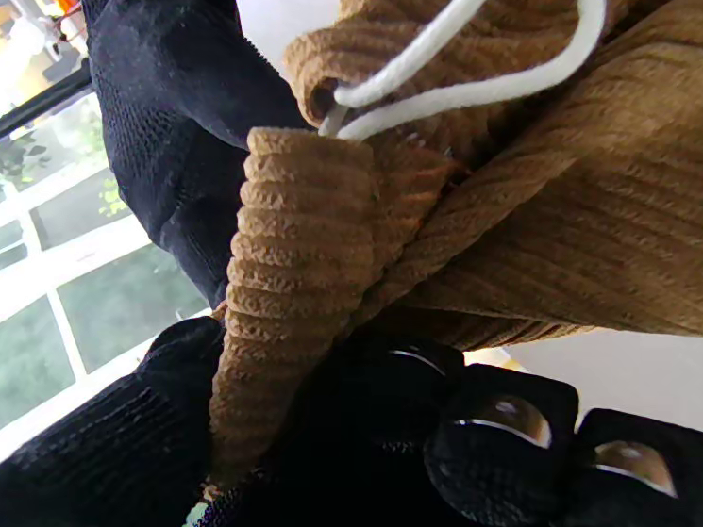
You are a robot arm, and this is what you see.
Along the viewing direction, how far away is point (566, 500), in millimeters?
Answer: 66
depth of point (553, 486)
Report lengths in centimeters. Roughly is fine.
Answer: 7
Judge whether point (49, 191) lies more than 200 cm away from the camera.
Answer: No
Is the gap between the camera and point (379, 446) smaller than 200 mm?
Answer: Yes
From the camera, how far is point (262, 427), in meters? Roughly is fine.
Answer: 0.08
